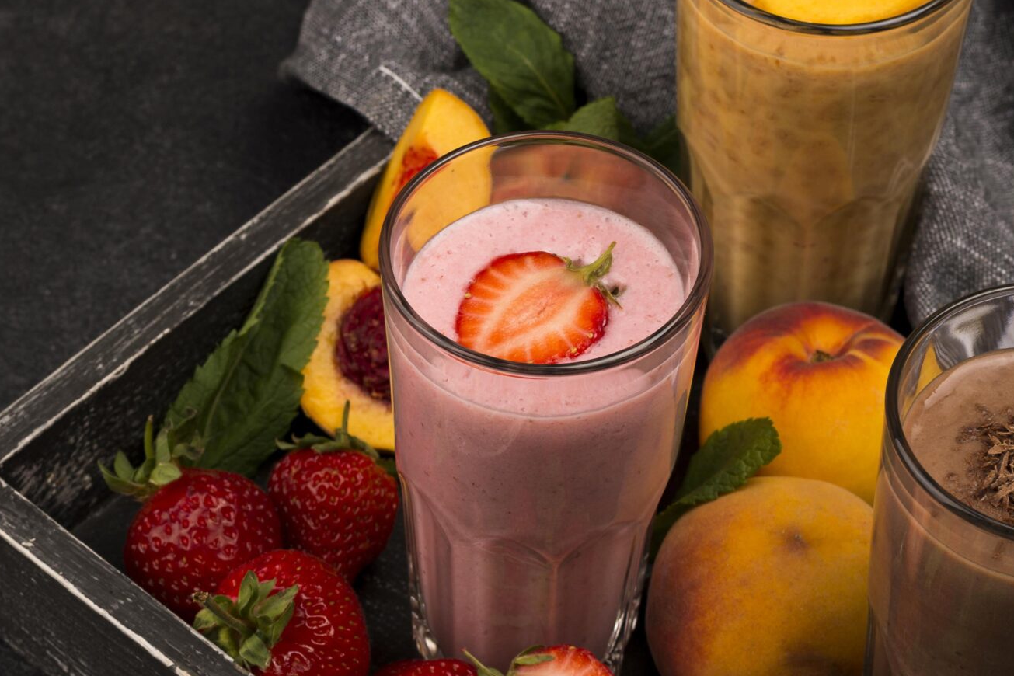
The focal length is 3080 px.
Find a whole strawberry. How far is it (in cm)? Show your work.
Position in the image: (189, 524)
Edges: (102, 468), (242, 563)
Size in the image = √((242 − 102)² + (563 − 468)²) = 169 px
True size ≈ 4.5 cm
Depth = focal length × true size / size in the image = 3080 × 4.5 / 169 = 82.0 cm
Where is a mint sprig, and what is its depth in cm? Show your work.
Position in the image: (239, 382)
Edges: (144, 496), (327, 259)
Size in the image = √((327 − 144)² + (496 − 259)²) = 299 px
True size ≈ 8.4 cm
Depth = focal length × true size / size in the image = 3080 × 8.4 / 299 = 86.5 cm
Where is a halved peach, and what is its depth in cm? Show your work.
Position in the image: (350, 360)
Edges: (349, 259), (353, 436)
Size in the image = √((353 − 349)² + (436 − 259)²) = 177 px
True size ≈ 5.1 cm
Depth = focal length × true size / size in the image = 3080 × 5.1 / 177 = 88.7 cm
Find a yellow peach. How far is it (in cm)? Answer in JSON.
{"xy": [764, 609], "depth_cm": 79.0}
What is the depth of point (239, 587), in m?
0.797
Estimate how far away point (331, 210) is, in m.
0.903
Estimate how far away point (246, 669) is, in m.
0.798
